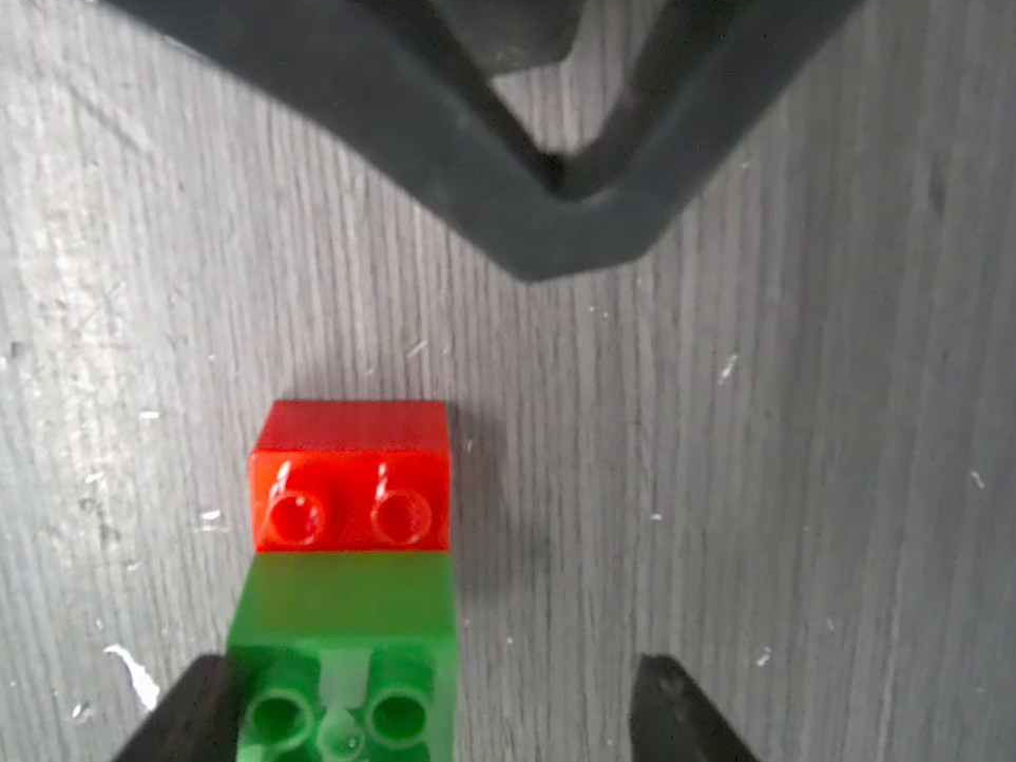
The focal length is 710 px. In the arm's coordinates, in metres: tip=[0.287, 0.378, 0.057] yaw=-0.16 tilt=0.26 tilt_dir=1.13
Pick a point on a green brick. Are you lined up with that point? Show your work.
Green brick: pixel (345, 620)
Where the gripper would land: (458, 671)
Offset right in the image ≈ -0.015 m
Offset up in the image ≈ 0.007 m
Image right, in the arm's axes = (cos(yaw), sin(yaw)) = (cos(-0.16), sin(-0.16)) = (0.987, -0.159)
Image up, in the arm's axes = (-sin(yaw), cos(yaw)) = (0.159, 0.987)
Move = offset right × image right + offset up × image up = -0.015 × (0.987, -0.159) + 0.007 × (0.159, 0.987) = (-0.014, 0.009) m
Target = tip + move = (0.287, 0.378) + (-0.014, 0.009) = (0.273, 0.387) m
Distance to move = √((-0.014)² + 0.009²) = 0.017 m
Lined up (within 0.02 m)? 0.017 < 0.02, so yes
